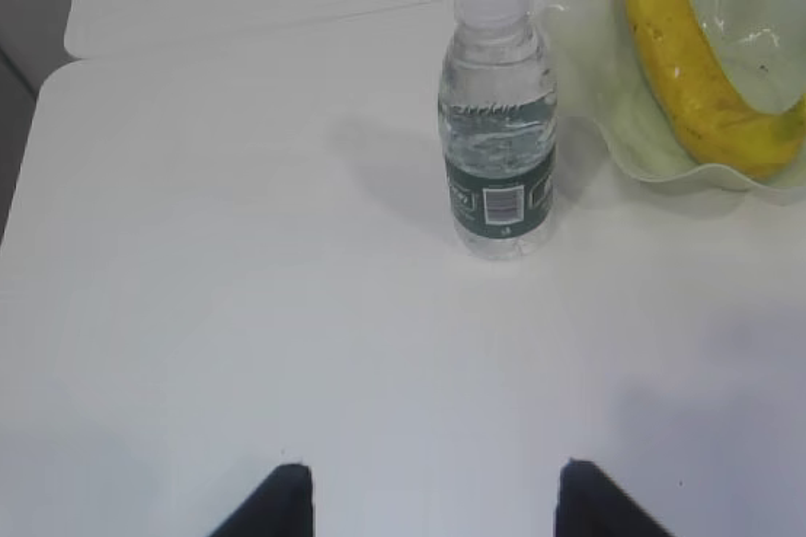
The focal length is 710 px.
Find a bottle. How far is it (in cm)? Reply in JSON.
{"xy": [501, 131], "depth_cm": 33.3}
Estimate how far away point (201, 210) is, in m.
0.473
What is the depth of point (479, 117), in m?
0.329
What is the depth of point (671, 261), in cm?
40.5
